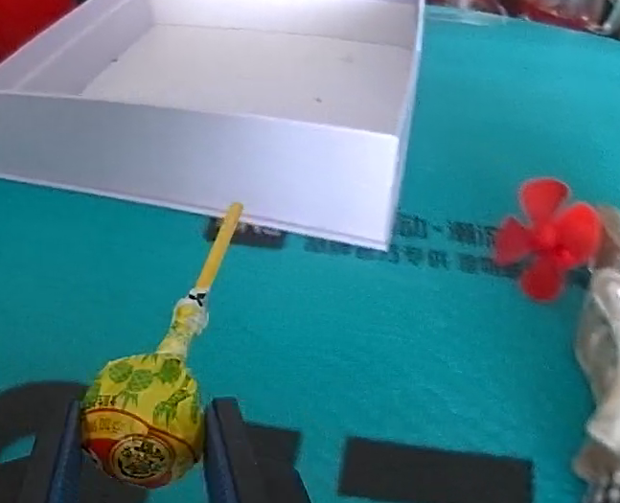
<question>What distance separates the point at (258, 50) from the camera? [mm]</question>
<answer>409 mm, roughly.</answer>
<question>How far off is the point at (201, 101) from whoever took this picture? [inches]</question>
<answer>14.0 in from the camera.</answer>
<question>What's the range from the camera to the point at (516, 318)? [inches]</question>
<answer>The depth is 9.5 in.</answer>
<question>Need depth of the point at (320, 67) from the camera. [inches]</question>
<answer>Looks like 15.4 in.</answer>
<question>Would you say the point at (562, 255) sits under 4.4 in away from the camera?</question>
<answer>No</answer>
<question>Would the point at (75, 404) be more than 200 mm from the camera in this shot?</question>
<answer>No</answer>
